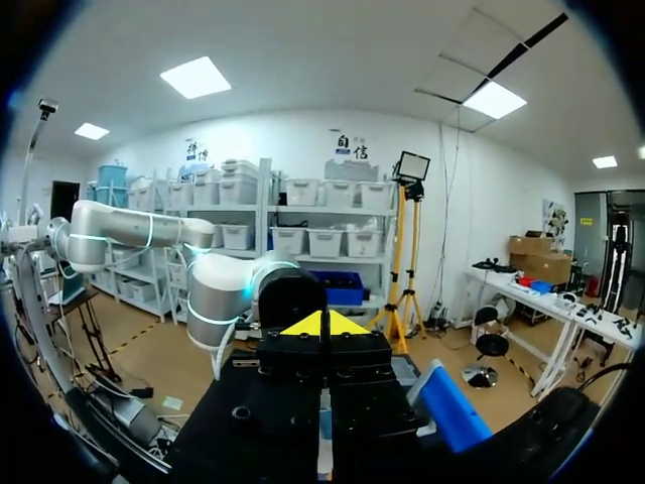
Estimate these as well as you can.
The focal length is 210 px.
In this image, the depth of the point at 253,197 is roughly 2035 mm.
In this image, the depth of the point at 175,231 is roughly 521 mm.
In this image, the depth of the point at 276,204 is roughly 1968 mm.
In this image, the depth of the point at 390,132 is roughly 2267 mm.
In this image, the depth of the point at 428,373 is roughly 291 mm.
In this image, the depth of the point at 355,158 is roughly 2287 mm.
